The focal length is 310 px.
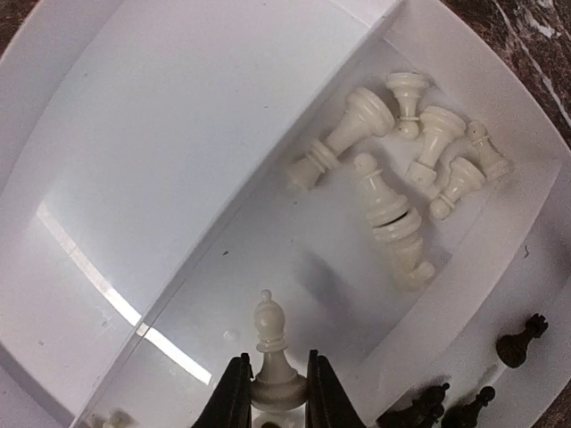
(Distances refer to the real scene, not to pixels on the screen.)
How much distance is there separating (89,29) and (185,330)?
140mm

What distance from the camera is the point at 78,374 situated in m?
0.115

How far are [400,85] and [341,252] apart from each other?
0.064 m

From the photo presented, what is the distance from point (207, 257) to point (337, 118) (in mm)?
69

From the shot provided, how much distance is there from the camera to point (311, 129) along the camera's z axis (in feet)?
0.342

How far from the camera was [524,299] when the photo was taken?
0.361 ft

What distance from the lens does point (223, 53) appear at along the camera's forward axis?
0.339 feet

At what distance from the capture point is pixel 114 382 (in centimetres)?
11.5

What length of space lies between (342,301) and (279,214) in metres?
0.041

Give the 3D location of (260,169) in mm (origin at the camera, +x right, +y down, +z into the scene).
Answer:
(-6, -16, 106)

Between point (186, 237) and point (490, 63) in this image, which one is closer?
point (490, 63)

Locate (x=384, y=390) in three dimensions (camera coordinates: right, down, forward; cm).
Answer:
(4.0, 6.6, 9.7)

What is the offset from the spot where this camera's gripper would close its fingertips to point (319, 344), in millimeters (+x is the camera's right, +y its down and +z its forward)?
(16, -1, 18)

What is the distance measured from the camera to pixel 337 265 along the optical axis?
0.358ft

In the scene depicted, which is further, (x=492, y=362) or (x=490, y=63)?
(x=492, y=362)

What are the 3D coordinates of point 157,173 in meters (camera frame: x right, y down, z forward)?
(-0.045, -0.015, 0.107)

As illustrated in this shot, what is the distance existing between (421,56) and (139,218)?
122mm

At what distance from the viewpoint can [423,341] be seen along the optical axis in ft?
0.324

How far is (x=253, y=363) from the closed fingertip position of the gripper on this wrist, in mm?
23

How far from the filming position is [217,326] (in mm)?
112

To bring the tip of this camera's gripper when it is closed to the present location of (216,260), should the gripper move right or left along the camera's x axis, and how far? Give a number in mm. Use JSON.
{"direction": "left", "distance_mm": 23}

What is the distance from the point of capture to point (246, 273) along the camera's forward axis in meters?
0.110

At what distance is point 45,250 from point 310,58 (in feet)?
0.454

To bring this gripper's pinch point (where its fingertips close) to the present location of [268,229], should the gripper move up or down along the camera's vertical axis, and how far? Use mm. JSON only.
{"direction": "up", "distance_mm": 47}

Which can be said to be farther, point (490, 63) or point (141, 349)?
point (141, 349)
